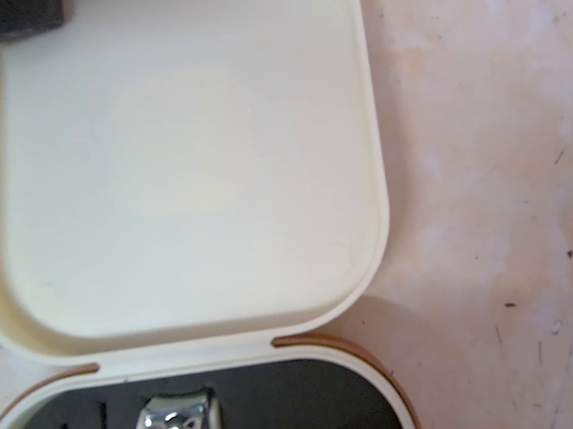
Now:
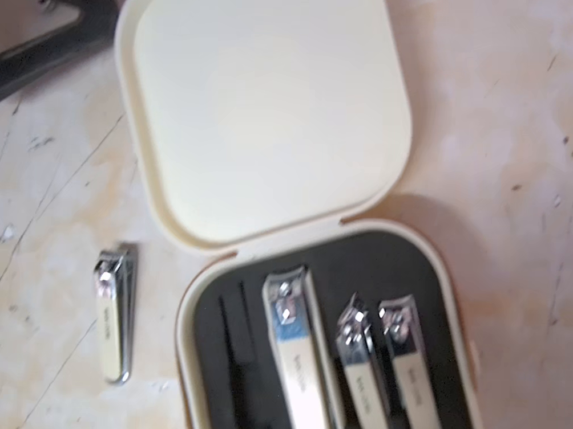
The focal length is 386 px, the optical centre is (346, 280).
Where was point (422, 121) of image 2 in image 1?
[399, 202]
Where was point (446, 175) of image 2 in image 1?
[424, 278]
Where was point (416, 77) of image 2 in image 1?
[397, 143]
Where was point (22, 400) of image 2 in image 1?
out of view
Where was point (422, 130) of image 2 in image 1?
[399, 215]
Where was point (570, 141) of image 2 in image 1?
out of view
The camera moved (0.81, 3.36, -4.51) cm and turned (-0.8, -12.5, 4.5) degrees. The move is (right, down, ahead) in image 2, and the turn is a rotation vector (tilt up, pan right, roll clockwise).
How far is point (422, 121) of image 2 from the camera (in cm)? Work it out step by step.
Same point in image 1: (399, 202)
Lens distortion: small, but non-square pixels can throw off triangulation
Depth ≈ 15.2 cm
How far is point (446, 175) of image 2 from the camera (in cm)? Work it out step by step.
Same point in image 1: (424, 278)
Lens distortion: small, but non-square pixels can throw off triangulation
Depth ≈ 15.1 cm
